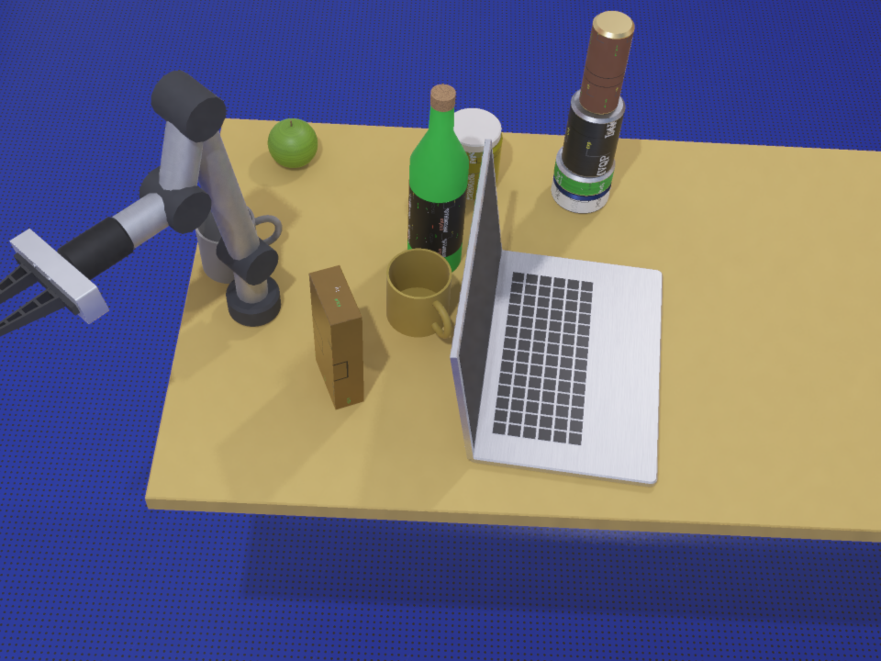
[INFO] viewer distance to the point at <651, 286>: 159 cm
[INFO] viewer distance to the can at <606, 61>: 147 cm
[INFO] viewer distance to the bottle at <439, 183>: 145 cm
[INFO] viewer distance to the laptop at <555, 357>: 151 cm
[INFO] viewer distance to the mug at <418, 282>: 157 cm
